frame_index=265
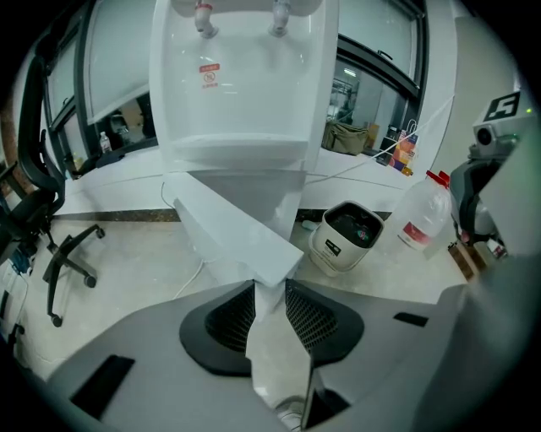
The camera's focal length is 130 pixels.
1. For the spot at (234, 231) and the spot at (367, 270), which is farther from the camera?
spot at (367, 270)
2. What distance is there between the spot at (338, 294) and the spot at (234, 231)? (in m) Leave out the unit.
0.101
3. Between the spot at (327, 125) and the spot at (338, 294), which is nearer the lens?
spot at (338, 294)
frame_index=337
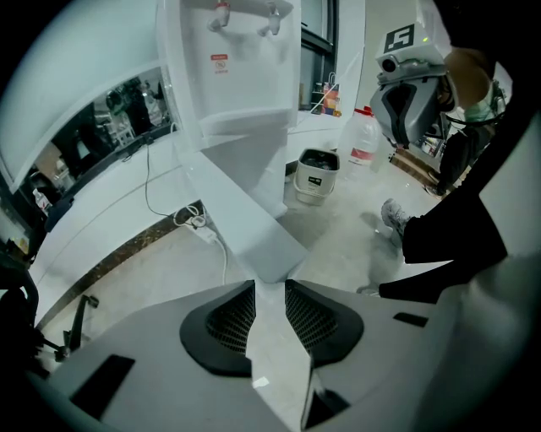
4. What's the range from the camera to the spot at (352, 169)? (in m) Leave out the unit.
0.754
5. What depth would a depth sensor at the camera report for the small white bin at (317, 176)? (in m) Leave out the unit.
0.535
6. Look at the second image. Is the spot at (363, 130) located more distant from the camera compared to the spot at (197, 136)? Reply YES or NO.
YES
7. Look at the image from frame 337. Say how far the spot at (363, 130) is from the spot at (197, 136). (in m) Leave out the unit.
0.862
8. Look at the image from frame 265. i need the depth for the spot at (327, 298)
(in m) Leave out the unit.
0.067
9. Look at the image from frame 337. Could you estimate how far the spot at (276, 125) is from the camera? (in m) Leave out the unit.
0.285
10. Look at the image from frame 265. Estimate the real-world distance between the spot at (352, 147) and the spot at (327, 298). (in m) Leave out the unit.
0.761
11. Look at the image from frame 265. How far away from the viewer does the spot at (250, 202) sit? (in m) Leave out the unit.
0.349
